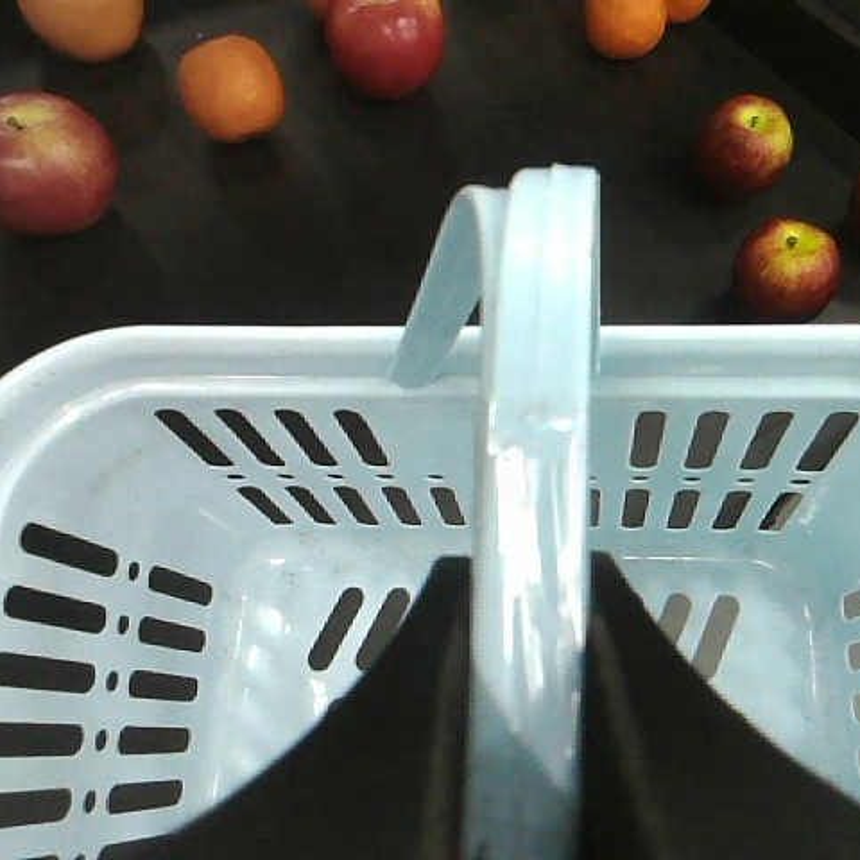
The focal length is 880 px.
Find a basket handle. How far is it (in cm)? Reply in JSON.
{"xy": [520, 242], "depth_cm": 11.4}
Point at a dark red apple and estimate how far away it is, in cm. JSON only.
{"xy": [386, 43], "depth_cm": 68.0}
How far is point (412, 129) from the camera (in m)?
0.724
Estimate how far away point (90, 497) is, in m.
0.252
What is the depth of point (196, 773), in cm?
30.8
